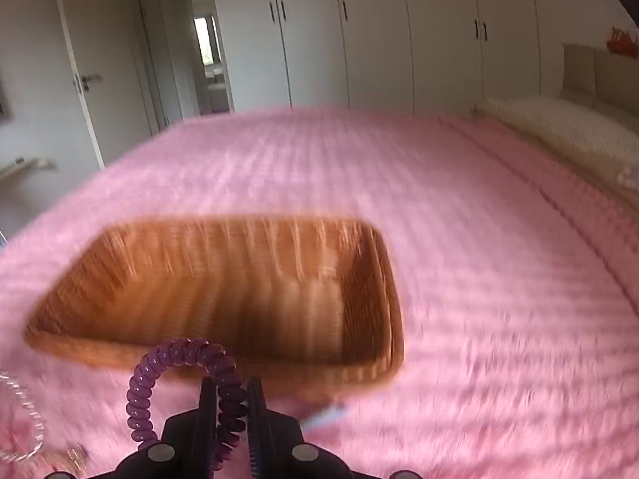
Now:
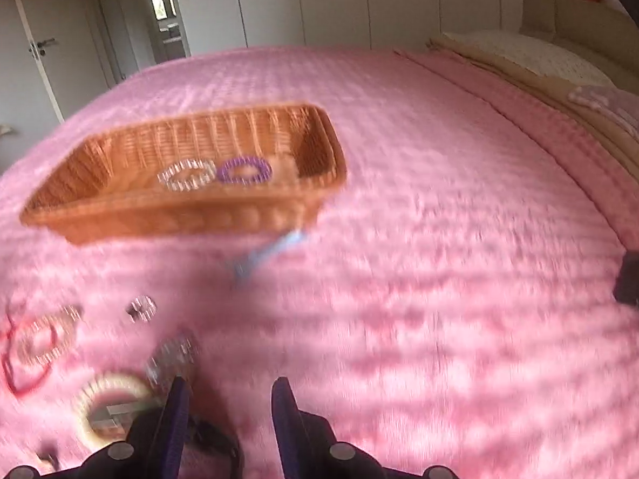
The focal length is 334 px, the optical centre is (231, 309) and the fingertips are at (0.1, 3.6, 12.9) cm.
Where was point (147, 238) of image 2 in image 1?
[164, 379]
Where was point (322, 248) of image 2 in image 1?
[359, 427]
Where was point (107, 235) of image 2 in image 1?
[121, 366]
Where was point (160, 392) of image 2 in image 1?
out of view
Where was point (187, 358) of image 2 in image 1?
out of view
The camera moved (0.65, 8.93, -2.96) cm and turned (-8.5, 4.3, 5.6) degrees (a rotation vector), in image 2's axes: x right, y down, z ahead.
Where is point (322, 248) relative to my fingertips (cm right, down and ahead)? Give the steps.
Same point in image 1: (359, 427)
Lens distortion: too large to triangulate
Depth by eye ≈ 25.4 cm
Right of the camera ≈ 7.2 cm
Down from the camera ≈ -4.8 cm
From the fingertips = (right, down, depth) − fingertips = (7.2, -4.8, 25.4) − (0.1, 3.6, 12.9) = (7.1, -8.4, 12.5) cm
Between the fingers? no
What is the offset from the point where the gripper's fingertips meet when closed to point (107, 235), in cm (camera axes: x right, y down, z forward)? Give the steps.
Same point in image 1: (121, 366)
Lens distortion: too large to triangulate
Depth by eye ≈ 29.0 cm
Right of the camera ≈ -11.5 cm
Down from the camera ≈ -6.8 cm
From the fingertips = (right, down, depth) − fingertips = (-11.5, -6.8, 29.0) − (0.1, 3.6, 12.9) = (-11.6, -10.4, 16.1) cm
Between the fingers? no
